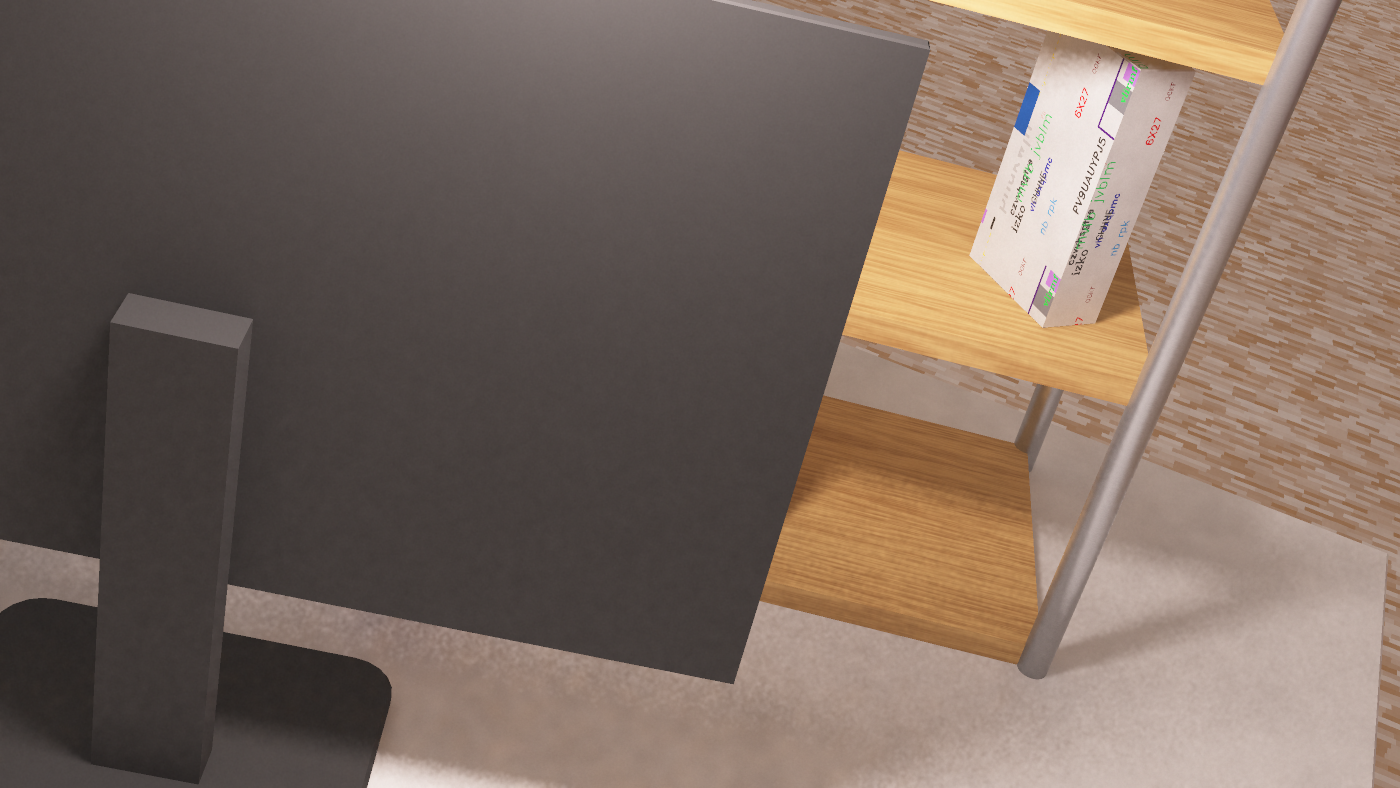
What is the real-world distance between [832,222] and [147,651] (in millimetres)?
396

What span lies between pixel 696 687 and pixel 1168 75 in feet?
1.456

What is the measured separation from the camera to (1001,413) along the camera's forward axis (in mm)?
1410

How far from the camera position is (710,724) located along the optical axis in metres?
1.054

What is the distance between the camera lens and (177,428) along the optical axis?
2.626ft

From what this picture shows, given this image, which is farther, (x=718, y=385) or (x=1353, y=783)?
(x=1353, y=783)

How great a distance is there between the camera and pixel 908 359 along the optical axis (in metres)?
2.645

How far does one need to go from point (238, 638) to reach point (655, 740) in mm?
242

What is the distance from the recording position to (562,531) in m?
0.855

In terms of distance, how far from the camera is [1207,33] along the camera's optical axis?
930 mm

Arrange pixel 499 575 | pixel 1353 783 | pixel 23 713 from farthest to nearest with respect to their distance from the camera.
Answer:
pixel 1353 783
pixel 23 713
pixel 499 575

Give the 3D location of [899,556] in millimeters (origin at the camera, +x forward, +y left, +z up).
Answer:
(1199, -133, -108)

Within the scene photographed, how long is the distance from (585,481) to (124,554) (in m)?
0.218

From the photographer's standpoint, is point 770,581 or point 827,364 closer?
point 827,364

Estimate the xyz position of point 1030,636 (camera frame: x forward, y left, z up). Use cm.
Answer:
(114.4, -21.0, -15.4)

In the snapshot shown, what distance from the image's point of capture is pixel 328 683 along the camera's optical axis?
100.1 centimetres

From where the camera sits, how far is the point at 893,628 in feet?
3.793

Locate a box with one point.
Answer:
(1077, 175)
